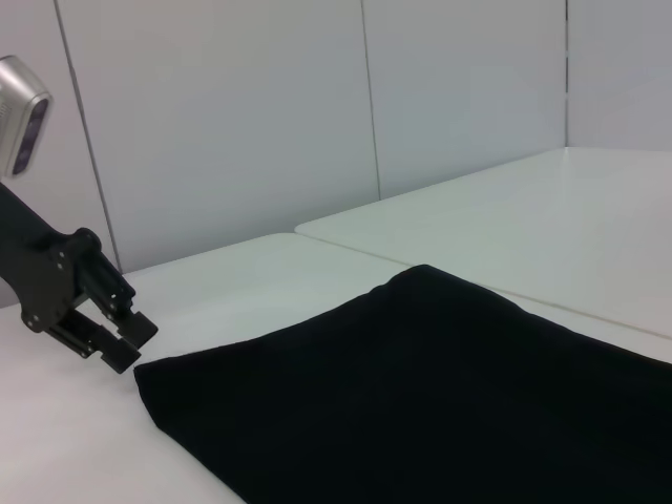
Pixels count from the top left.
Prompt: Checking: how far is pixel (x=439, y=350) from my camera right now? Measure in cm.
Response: 44.4cm

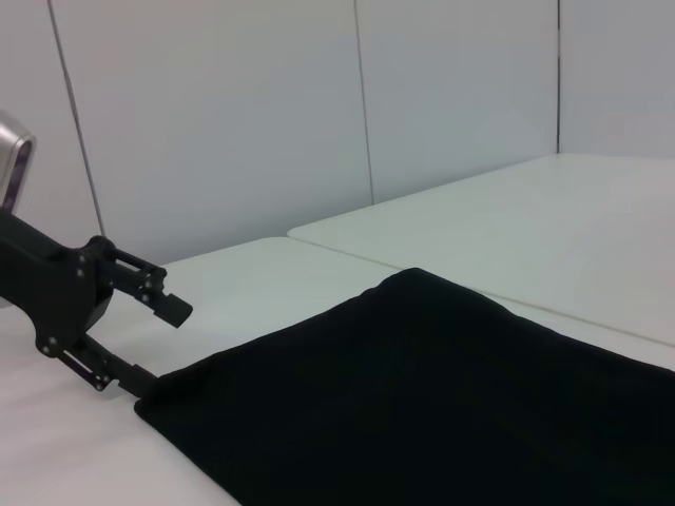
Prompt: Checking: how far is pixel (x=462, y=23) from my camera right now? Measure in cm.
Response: 98.5cm

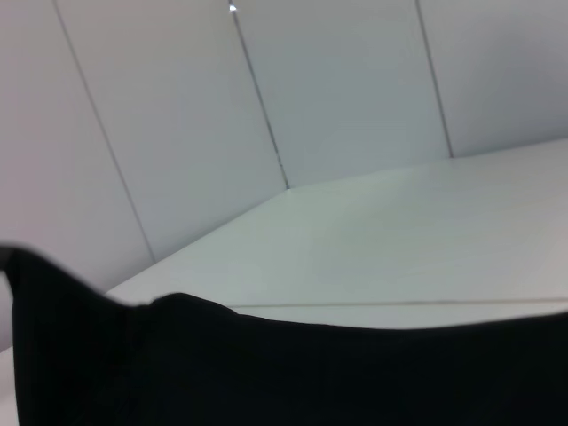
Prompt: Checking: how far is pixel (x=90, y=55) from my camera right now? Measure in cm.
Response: 93.0cm

